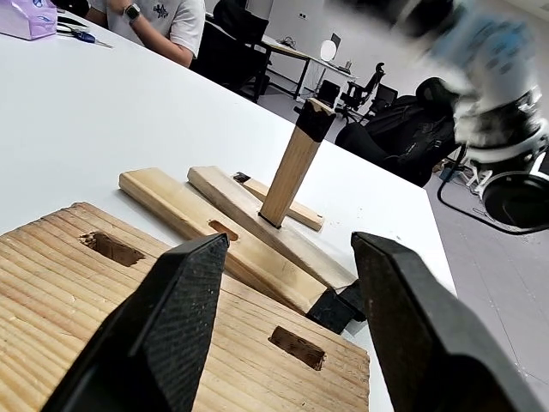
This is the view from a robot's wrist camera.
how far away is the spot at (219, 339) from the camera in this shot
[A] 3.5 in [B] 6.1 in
[B]

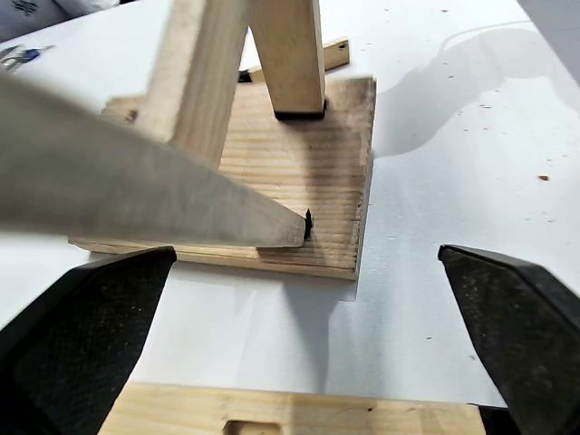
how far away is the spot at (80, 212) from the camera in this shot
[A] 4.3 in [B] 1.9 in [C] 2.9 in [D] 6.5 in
[B]

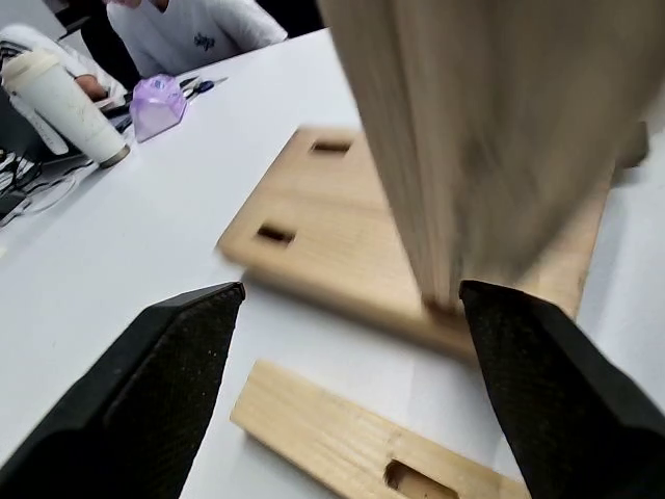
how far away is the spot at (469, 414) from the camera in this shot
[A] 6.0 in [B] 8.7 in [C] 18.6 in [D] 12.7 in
[A]

